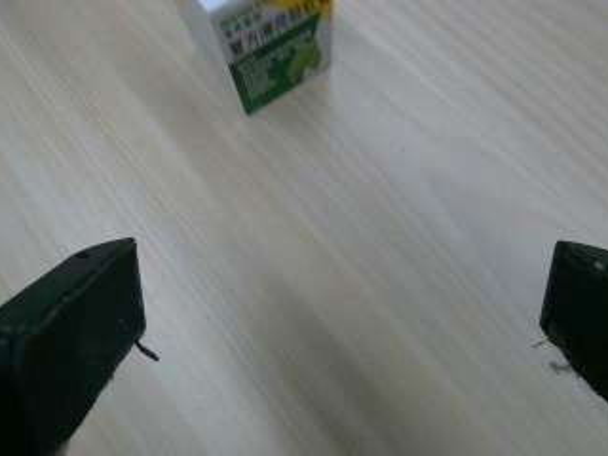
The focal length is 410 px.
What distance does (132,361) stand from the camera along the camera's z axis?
157 mm

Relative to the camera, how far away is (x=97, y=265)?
7.6 centimetres

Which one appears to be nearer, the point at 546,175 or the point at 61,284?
the point at 61,284

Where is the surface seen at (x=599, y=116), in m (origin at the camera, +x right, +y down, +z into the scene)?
(0.126, -0.047, 0.174)

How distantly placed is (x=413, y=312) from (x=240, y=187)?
8.5cm

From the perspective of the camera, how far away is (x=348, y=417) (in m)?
0.150

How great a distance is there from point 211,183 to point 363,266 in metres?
0.072

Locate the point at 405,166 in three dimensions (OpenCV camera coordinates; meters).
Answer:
(0.042, -0.026, 0.172)

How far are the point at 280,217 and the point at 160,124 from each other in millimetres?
69

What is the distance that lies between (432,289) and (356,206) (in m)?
0.044

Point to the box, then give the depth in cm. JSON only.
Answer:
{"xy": [270, 46], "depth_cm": 15.4}

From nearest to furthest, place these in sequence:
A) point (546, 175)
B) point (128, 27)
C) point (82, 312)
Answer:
point (82, 312) → point (546, 175) → point (128, 27)

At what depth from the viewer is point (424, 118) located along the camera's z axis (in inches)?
6.96

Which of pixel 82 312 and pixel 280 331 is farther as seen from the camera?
pixel 280 331

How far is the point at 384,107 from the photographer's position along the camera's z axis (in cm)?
17.9

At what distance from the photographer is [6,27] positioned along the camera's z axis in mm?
199

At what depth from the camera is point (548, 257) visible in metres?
0.160

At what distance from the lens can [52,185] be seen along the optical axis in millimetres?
177
